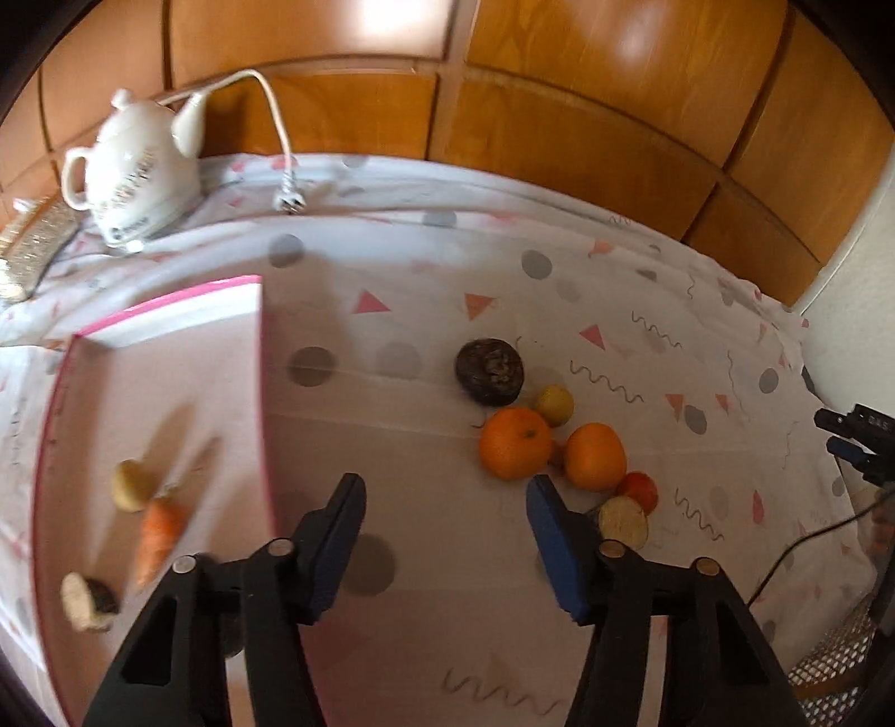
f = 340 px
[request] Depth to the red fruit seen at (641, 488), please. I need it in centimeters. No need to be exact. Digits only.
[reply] 17
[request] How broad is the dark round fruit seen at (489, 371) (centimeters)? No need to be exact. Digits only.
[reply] 4
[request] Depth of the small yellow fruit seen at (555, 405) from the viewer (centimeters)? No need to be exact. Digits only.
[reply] 20
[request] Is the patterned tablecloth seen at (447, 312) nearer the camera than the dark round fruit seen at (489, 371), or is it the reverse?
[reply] dark round fruit
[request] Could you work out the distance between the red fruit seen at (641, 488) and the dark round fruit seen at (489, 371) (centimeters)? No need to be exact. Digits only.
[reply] 12
